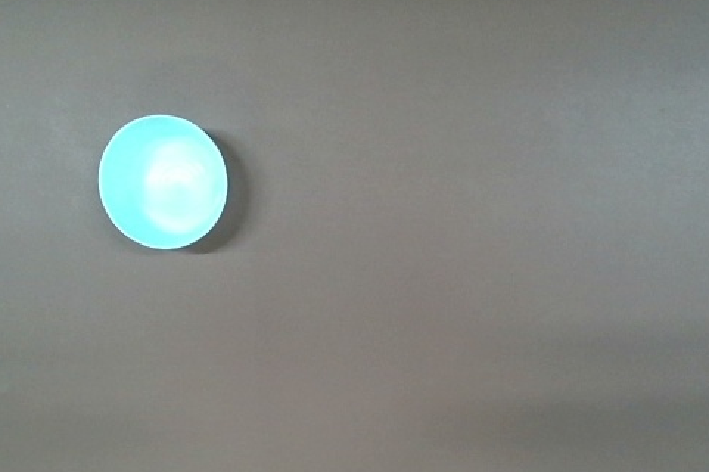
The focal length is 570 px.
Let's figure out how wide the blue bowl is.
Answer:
Looks like 11.6 cm.
